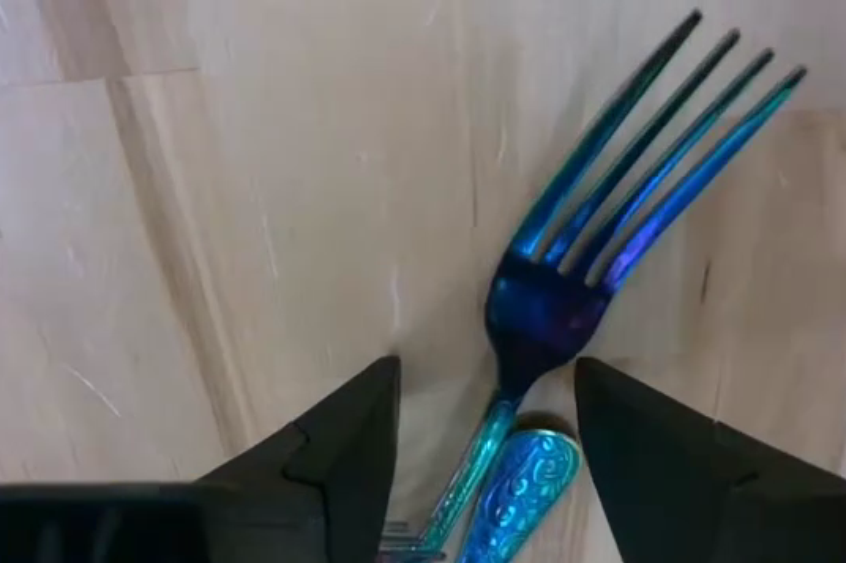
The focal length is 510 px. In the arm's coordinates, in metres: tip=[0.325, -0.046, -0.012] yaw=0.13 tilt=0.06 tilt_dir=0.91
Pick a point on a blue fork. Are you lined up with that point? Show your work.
Blue fork: pixel (551, 294)
Spot straight below the gripper: (489, 377)
Offset right in the image ≈ 0.011 m
Offset up in the image ≈ 0.021 m
Image right, in the arm's axes = (cos(yaw), sin(yaw)) = (cos(0.13), sin(0.13)) = (0.992, 0.130)
Image up, in the arm's axes = (-sin(yaw), cos(yaw)) = (-0.130, 0.992)
Move = offset right * image right + offset up * image up = 0.011 * (0.992, 0.130) + 0.021 * (-0.130, 0.992) = (0.008, 0.022) m
New position = tip + move = (0.325, -0.046) + (0.008, 0.022) = (0.333, -0.024) m
Distance to move = sqrt(0.008^2 + 0.022^2) = 0.023 m
Lined up (within 0.02 m)? 0.023 >= 0.02, so no
